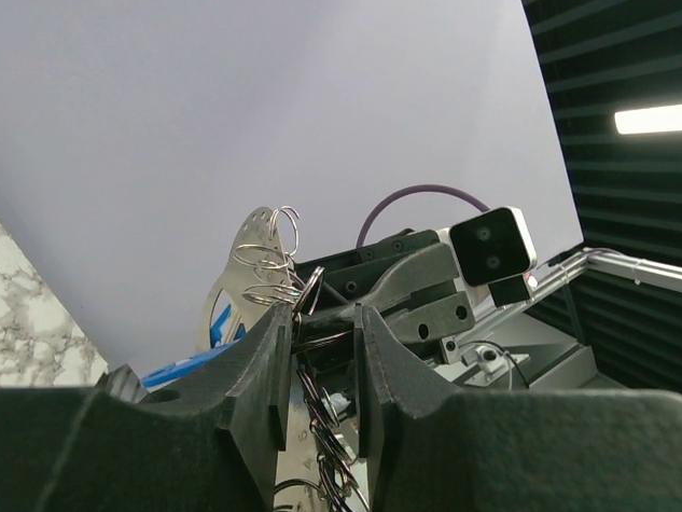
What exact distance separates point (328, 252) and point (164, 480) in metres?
0.74

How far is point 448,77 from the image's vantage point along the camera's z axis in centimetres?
77.4

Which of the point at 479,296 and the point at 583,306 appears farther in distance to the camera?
the point at 583,306

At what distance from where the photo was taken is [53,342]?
1.884 ft

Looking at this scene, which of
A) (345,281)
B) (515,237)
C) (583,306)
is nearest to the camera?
(345,281)

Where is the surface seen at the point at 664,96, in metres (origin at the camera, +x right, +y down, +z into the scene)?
(1.433, -0.706, 1.854)

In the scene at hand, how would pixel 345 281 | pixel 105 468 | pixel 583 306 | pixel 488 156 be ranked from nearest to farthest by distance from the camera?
pixel 105 468
pixel 345 281
pixel 488 156
pixel 583 306

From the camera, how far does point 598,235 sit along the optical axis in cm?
264.4

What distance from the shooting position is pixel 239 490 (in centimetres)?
7.2

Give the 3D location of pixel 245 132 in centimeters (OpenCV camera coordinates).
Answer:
(-16.0, -20.6, 70.6)

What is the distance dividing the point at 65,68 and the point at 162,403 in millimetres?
738

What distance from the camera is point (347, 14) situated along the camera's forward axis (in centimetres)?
71.1

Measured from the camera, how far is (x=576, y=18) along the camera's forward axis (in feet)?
6.64

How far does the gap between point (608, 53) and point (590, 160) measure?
0.60 meters

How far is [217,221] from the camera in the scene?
723 millimetres

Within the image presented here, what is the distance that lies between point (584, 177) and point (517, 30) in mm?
2047

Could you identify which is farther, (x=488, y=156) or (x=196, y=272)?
(x=488, y=156)

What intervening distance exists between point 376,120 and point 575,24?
6.282 ft

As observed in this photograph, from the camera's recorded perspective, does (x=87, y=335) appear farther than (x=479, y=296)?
Yes

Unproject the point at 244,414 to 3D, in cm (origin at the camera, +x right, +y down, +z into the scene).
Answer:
(-1.7, 2.8, 7.3)

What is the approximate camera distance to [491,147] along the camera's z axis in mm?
824

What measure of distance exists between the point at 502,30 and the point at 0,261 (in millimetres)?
895

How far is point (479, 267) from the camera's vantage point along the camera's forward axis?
10.17 inches
